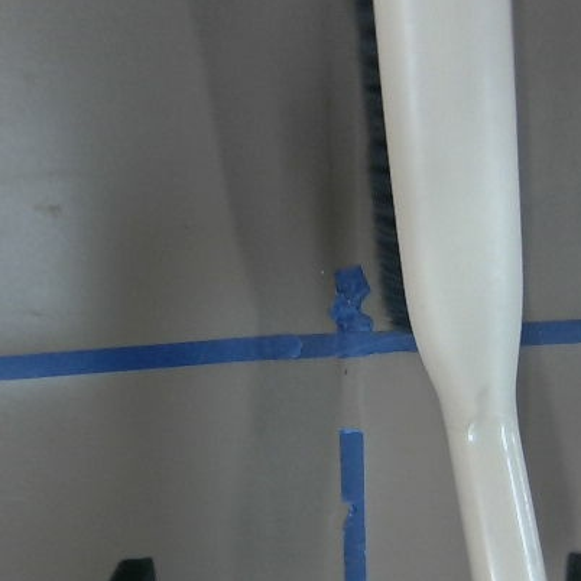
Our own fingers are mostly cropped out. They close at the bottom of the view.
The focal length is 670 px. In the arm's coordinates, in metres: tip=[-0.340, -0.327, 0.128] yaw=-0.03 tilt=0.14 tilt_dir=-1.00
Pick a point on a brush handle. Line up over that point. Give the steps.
Brush handle: pixel (442, 33)
Where the gripper would land: (313, 406)
Error right in the picture ≈ 0.034 m
Error up in the picture ≈ 0.133 m
Picture right, in the arm's axes = (cos(yaw), sin(yaw)) = (cos(-0.03), sin(-0.03)) = (1.000, -0.030)
Picture up, in the arm's axes = (-sin(yaw), cos(yaw)) = (0.030, 1.000)
Move = error right * picture right + error up * picture up = 0.034 * (1.000, -0.030) + 0.133 * (0.030, 1.000) = (0.038, 0.132) m
Target = tip + move = (-0.340, -0.327) + (0.038, 0.132) = (-0.302, -0.195) m
Length of the move = sqrt(0.038^2 + 0.132^2) = 0.137 m
Already lined up (within 0.02 m)? 0.137 >= 0.02, so no
